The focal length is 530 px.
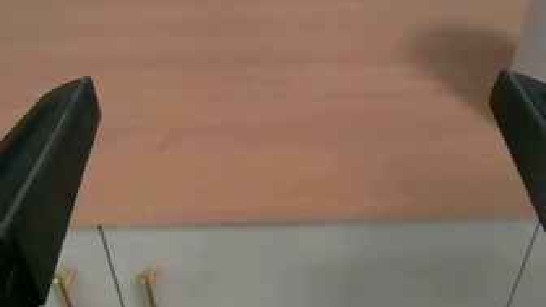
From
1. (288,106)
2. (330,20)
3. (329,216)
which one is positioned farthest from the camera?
(330,20)

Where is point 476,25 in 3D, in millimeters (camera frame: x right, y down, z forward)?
(272, -172, 695)

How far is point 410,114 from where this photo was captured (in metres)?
0.53

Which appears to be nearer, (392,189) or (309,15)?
(392,189)

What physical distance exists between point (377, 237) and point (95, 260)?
0.832 feet

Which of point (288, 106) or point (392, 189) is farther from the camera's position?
point (288, 106)

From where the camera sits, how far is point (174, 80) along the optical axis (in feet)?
1.92

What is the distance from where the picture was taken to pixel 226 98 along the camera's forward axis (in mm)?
557

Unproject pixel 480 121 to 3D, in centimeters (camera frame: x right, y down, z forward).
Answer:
(20.3, -3.3, 51.9)

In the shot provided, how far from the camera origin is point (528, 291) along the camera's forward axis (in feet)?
1.76

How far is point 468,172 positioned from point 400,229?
0.250ft

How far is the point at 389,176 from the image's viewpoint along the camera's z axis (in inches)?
17.99

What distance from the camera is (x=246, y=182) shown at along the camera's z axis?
0.45 meters

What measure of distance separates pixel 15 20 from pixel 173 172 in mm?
438

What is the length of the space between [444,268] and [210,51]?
1.184 feet

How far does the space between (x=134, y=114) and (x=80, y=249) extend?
0.14 metres

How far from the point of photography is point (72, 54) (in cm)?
63.9

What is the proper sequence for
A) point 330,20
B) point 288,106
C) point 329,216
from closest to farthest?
point 329,216 → point 288,106 → point 330,20

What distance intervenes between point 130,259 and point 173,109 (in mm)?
156

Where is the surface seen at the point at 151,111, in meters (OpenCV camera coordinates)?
(-0.125, -0.044, 0.539)

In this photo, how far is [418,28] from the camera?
27.03 inches

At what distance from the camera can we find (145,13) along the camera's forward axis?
735 millimetres

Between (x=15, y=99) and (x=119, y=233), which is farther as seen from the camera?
(x=15, y=99)
